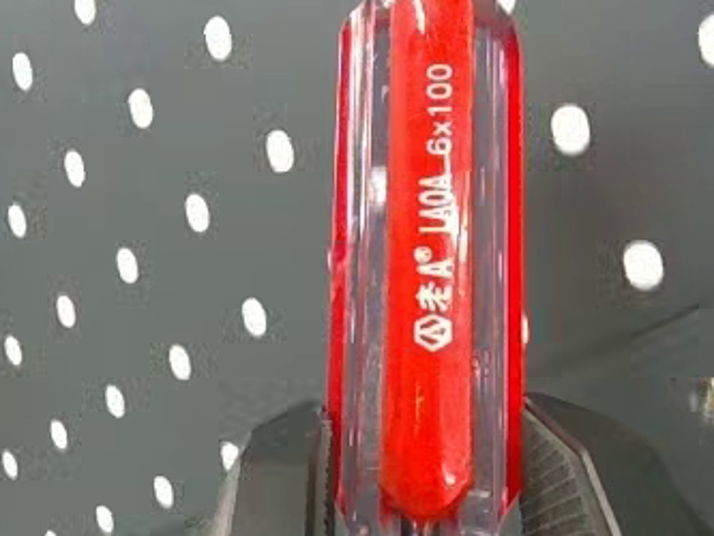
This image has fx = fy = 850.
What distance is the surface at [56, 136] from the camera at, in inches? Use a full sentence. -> The camera is separated from the surface at [56, 136] by 7.5 inches.
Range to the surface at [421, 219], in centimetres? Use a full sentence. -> Measured from the camera, the surface at [421, 219] is 9.5 centimetres away.
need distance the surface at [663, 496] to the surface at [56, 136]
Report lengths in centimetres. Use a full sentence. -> Measured point to point, the surface at [663, 496] and the surface at [56, 136] are 15.8 centimetres apart.
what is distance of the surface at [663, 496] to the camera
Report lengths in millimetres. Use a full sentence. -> From the viewpoint of this photo, the surface at [663, 496] is 72 millimetres away.
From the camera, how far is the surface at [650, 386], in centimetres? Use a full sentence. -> From the lens, the surface at [650, 386] is about 13.3 centimetres away.
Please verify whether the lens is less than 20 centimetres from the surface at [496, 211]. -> yes
